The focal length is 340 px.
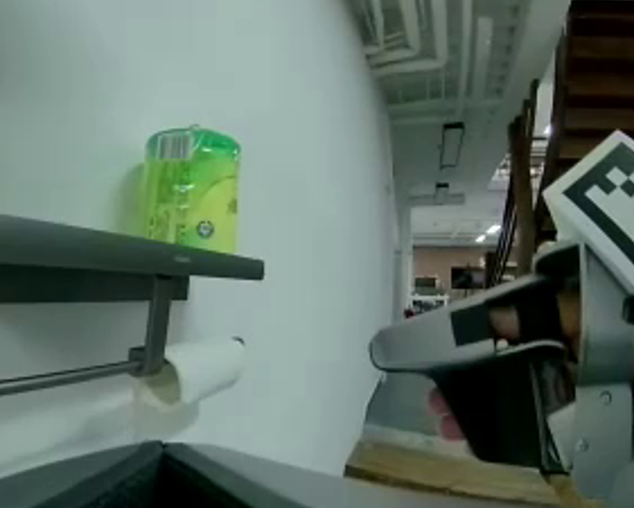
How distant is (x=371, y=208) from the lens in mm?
1757

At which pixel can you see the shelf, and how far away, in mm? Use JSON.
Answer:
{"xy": [48, 247], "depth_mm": 113}

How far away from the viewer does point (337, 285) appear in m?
1.05

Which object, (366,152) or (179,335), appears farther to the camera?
(366,152)

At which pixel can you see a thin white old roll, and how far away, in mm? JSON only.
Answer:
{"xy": [204, 369], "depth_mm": 235}

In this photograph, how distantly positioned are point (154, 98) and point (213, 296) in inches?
9.64

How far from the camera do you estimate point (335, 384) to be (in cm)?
108.1

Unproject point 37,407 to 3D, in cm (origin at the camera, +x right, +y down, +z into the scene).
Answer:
(-19.3, 11.5, 17.3)

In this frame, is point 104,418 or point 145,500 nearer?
point 145,500

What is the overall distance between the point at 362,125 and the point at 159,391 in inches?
64.15

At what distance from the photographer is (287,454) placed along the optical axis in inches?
27.62

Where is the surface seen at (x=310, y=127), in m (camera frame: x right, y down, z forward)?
(-0.004, -0.300, 0.830)

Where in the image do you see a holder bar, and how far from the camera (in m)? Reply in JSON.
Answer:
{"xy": [34, 378], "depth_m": 0.120}

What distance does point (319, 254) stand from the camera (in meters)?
0.87

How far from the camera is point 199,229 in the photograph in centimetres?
25.2

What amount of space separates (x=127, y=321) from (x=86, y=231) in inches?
6.58

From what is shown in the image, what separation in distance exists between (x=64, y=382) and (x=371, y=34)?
2.65m

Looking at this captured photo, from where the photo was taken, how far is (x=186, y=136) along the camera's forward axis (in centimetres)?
25.2

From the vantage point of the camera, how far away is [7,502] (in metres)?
0.04
